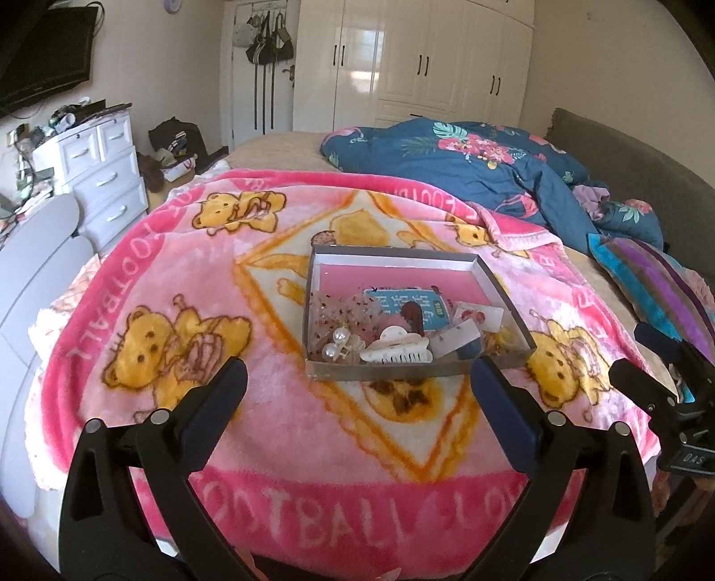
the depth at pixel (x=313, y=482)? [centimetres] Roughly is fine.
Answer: 20 cm.
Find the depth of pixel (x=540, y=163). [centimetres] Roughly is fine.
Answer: 61 cm.
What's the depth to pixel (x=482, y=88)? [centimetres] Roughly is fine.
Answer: 207 cm.
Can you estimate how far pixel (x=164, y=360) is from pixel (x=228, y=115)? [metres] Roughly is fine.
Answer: 3.47 m.
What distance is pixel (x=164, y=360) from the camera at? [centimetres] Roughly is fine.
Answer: 27 cm.
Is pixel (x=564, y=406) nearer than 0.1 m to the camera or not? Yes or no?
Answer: No.
